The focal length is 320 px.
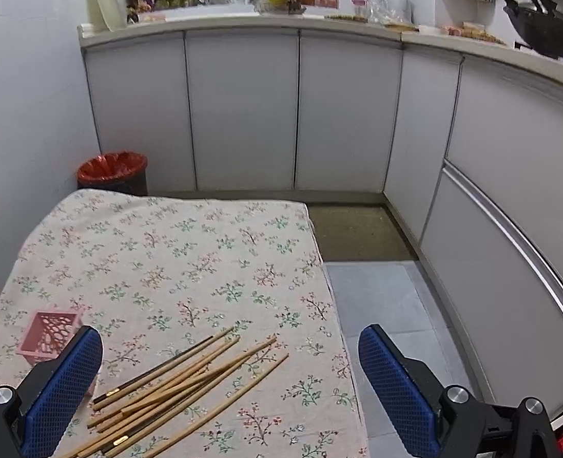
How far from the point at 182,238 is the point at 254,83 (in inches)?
27.20

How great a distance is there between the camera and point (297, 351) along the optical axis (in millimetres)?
416

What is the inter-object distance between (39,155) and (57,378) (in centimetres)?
92.9

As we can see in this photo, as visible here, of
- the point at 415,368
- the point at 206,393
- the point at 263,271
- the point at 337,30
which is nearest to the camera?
the point at 415,368

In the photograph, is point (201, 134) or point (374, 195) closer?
point (201, 134)

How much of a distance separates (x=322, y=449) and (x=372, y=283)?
28.94 inches

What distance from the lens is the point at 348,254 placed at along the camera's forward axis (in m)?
1.10

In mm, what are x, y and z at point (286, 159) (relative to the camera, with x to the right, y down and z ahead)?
(24, -269, 1214)

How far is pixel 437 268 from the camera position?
90.8cm

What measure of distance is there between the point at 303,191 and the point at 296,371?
0.97m

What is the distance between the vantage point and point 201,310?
467 mm

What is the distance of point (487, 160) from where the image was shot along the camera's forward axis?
64.7 centimetres

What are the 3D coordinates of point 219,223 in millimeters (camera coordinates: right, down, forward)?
(-128, -13, 654)

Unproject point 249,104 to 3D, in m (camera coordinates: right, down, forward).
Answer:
(-0.105, -0.448, 1.076)

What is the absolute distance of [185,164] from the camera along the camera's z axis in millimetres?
1178

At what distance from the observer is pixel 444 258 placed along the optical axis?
86.8 cm

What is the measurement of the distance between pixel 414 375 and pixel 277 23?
110.3 centimetres

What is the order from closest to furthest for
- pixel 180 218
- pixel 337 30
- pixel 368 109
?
1. pixel 180 218
2. pixel 337 30
3. pixel 368 109

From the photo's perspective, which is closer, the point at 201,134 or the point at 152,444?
the point at 152,444

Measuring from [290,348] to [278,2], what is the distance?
4.672ft

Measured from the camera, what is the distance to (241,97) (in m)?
1.06

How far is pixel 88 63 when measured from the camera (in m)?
0.90

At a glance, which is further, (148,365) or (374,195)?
(374,195)
